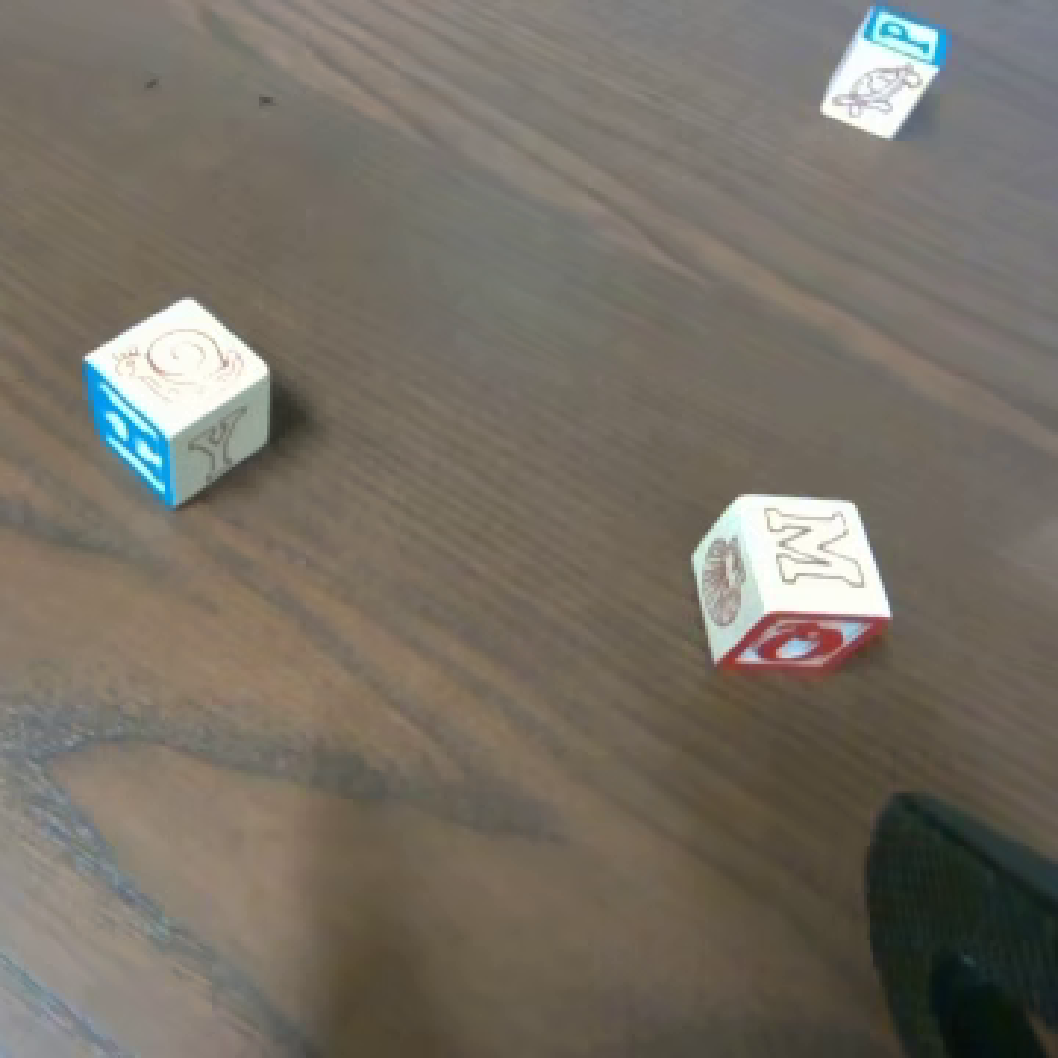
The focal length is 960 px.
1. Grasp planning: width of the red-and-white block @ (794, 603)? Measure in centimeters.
roughly 4 cm
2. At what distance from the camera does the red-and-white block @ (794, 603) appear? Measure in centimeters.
roughly 20 cm
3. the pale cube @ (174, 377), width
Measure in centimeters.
roughly 4 cm
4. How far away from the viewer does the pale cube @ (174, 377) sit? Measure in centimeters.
roughly 21 cm
